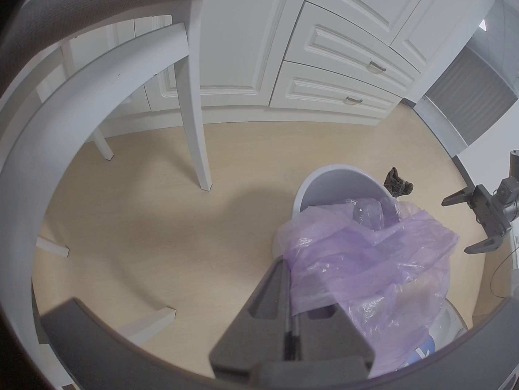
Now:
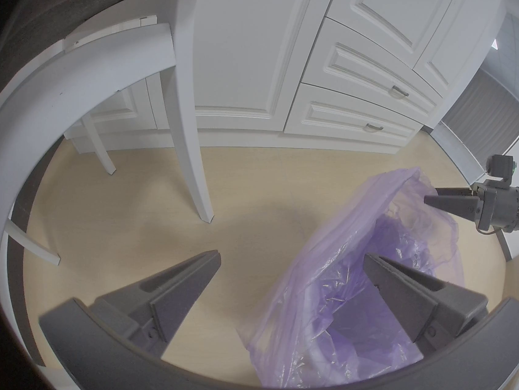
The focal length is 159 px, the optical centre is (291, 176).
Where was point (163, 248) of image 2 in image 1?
[169, 217]
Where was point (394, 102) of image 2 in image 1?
[373, 76]
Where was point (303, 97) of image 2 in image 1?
[286, 74]
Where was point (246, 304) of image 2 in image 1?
[247, 257]
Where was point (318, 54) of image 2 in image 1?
[299, 34]
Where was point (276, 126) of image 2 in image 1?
[262, 101]
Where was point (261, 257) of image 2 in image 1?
[257, 216]
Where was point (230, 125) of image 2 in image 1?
[220, 102]
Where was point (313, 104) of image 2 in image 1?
[296, 80]
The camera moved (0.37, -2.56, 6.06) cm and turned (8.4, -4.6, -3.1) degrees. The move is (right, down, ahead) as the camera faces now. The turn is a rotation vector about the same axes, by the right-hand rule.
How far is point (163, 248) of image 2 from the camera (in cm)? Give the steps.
Match in image 1: (169, 217)
Lens distortion: too large to triangulate
Estimated depth ≈ 28.2 cm
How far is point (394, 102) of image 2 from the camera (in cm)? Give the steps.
Match in image 1: (373, 76)
Lens distortion: too large to triangulate
Estimated depth ≈ 53.7 cm
